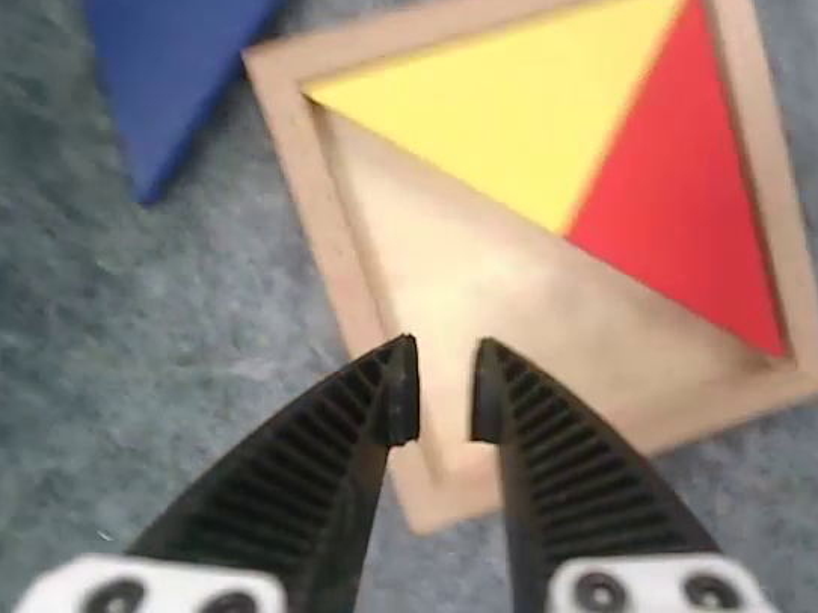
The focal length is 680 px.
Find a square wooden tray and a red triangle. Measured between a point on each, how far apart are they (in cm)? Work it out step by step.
Square wooden tray: at (488, 9), depth: about 15.9 cm
Red triangle: at (676, 190), depth: about 17.1 cm
Offset in the image plane: about 6.3 cm
Depth offset = 17.1 - 15.9 = 1.2 cm
Total distance = sqrt(offset in the image plane^2 + depth offset^2) = sqrt(6.3^2 + 1.2^2) = 6.4 cm
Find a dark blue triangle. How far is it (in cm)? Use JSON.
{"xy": [178, 55], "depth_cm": 15.0}
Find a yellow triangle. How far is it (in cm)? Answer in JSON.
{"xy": [533, 100], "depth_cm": 16.2}
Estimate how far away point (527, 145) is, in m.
0.163
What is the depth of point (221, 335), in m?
0.168
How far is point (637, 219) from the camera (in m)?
0.171
